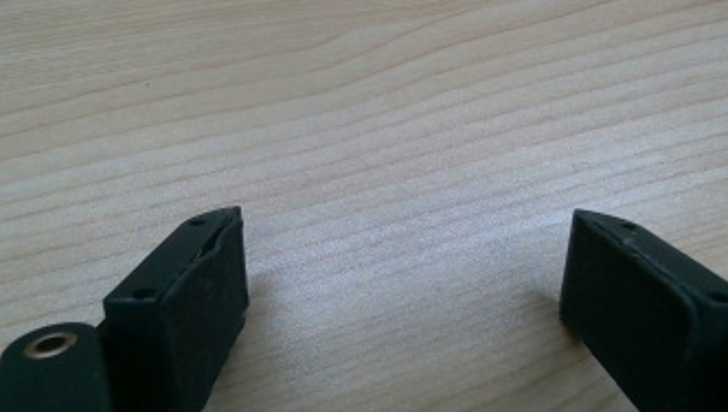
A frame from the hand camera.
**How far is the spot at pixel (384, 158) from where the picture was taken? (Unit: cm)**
approx. 12.4cm

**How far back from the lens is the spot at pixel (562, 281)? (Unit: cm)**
approx. 10.8cm

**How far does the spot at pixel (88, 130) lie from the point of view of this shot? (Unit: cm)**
approx. 12.7cm

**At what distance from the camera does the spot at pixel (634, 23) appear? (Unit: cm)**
approx. 15.3cm

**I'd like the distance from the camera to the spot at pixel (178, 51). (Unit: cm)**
approx. 14.3cm

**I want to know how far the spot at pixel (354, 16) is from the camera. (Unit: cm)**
approx. 15.2cm

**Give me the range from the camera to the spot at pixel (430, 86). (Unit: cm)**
approx. 13.7cm

